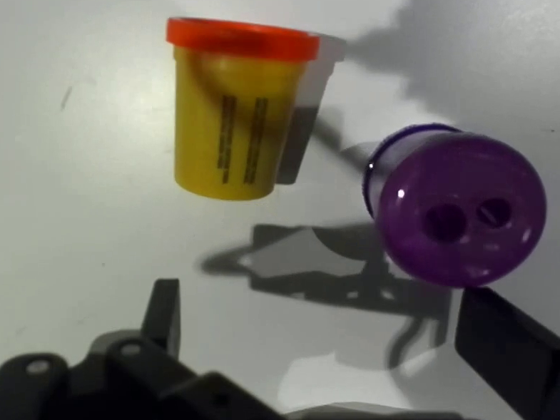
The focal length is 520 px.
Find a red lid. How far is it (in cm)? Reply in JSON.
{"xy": [218, 36], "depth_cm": 15.8}
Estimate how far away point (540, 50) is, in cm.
18.5
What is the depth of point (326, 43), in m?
0.197
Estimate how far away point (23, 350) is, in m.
0.258
